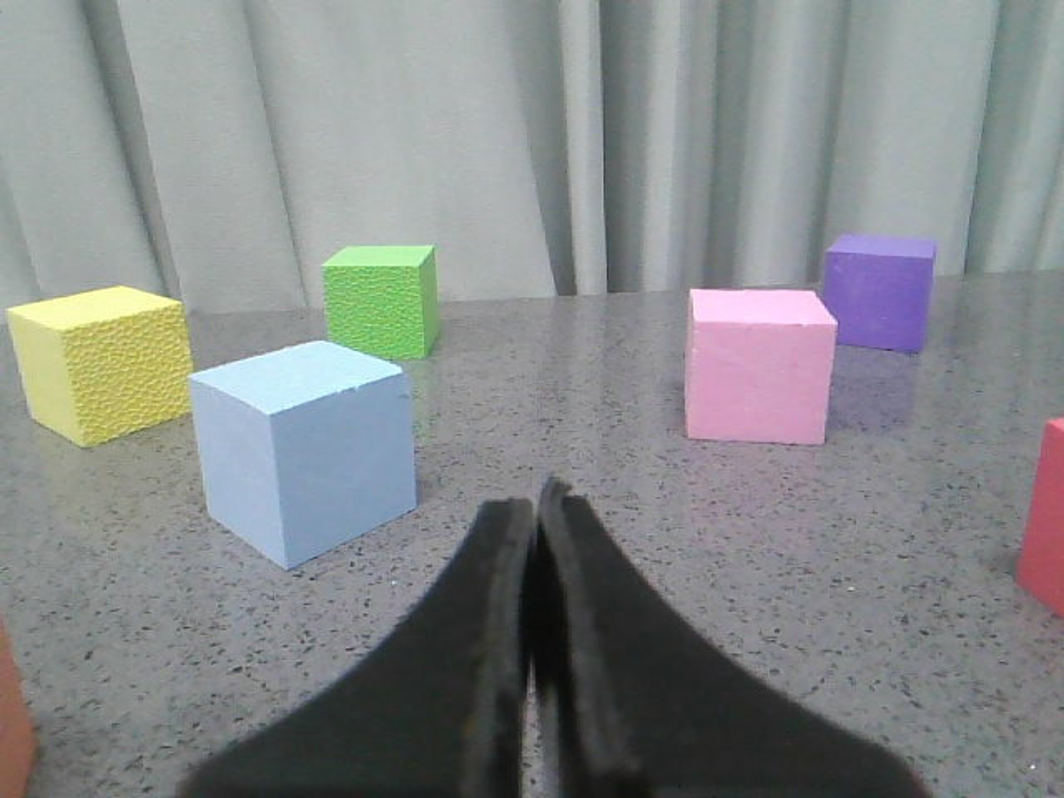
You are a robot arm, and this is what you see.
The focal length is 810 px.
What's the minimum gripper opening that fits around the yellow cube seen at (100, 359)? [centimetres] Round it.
Looks like 8 cm.
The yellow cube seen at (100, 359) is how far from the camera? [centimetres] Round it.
Approximately 39 cm.
